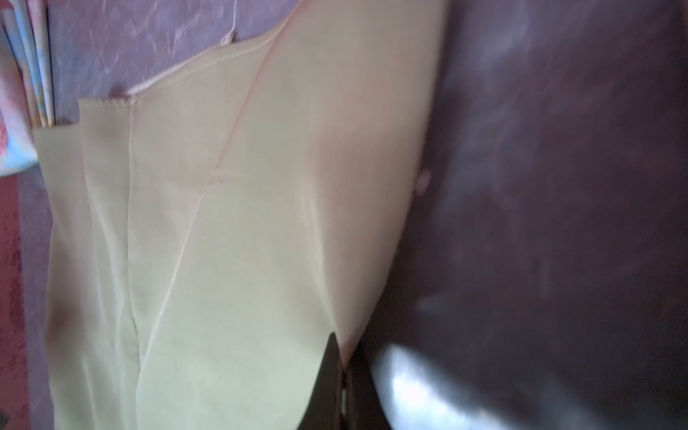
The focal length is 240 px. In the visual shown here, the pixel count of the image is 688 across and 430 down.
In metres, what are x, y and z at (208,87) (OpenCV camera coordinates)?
(-0.082, -0.070, 0.151)

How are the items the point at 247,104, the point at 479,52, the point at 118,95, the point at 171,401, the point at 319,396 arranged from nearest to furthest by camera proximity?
the point at 319,396 < the point at 479,52 < the point at 247,104 < the point at 171,401 < the point at 118,95

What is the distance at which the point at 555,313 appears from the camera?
0.252 ft

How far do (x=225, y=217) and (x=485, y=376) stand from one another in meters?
0.132

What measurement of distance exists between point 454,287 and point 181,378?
166mm

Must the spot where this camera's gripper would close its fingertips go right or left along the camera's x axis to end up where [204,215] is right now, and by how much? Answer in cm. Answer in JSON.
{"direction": "left", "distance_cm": 7.7}

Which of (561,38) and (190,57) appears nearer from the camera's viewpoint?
(561,38)

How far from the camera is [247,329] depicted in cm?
12.3

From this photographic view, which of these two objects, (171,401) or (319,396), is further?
(171,401)

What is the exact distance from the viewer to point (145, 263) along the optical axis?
0.171m

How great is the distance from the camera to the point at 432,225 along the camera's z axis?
0.307 feet

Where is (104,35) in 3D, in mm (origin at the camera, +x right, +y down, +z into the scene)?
(-225, -155, 230)

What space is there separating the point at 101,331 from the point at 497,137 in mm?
312

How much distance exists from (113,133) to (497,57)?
28.9cm

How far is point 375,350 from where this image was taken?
10.6 centimetres

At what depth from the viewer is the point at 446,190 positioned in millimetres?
91

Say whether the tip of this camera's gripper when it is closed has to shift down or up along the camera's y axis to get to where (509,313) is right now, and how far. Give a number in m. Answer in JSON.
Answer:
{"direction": "up", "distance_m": 0.017}

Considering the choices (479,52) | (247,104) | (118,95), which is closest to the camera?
(479,52)

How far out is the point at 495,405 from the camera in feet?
0.278

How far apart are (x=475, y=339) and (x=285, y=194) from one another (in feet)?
0.309

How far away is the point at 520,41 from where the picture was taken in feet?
0.260

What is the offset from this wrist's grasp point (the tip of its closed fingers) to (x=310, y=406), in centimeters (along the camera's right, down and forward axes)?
(-0.6, -0.3, -3.3)

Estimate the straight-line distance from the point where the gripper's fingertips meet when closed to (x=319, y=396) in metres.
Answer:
0.031

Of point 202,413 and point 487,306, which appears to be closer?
point 487,306

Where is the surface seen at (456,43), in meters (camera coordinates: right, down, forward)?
(0.043, -0.056, 0.088)

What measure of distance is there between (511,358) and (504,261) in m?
0.031

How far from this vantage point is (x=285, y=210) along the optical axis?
4.49 inches
